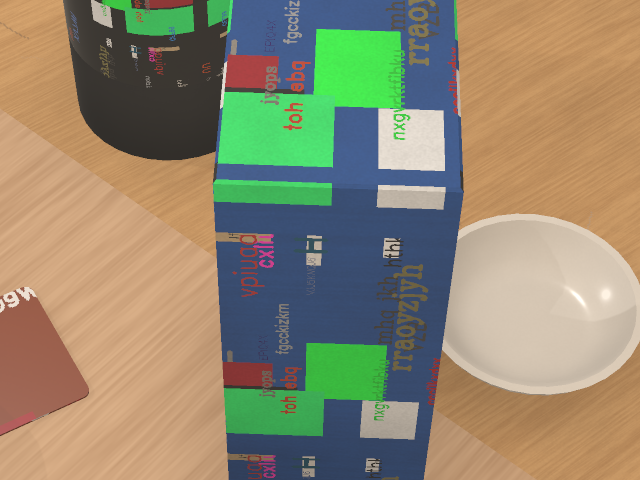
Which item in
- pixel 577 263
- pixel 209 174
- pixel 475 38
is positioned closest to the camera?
pixel 577 263

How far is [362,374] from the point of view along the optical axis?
0.428 metres

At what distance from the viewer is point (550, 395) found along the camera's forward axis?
1.764ft

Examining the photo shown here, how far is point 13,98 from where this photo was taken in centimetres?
62.2

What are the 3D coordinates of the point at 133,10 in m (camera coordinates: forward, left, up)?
(0.542, 0.065, 0.080)

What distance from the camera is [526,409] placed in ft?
1.752

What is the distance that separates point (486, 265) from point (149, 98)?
13.9 centimetres

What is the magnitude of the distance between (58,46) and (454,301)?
20.6 cm

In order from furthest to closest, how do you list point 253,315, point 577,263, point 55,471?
point 577,263 > point 55,471 > point 253,315

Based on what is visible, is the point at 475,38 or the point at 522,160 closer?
the point at 522,160

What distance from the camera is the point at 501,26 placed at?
0.653 m

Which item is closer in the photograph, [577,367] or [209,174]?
[577,367]

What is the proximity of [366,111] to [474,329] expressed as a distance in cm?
18.5

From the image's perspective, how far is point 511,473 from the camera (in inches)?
20.38

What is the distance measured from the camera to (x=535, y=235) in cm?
56.4

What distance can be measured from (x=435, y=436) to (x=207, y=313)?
94mm

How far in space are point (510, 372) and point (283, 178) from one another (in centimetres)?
19.6

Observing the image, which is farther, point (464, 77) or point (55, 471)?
point (464, 77)

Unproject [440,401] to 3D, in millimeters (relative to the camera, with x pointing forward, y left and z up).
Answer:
(535, -42, -56)

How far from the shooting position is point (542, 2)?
26.11 inches

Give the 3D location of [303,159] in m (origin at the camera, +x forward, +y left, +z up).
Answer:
(0.372, 0.004, 0.019)

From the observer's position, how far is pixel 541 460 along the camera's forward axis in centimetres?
52.1

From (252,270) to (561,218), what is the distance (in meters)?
0.224
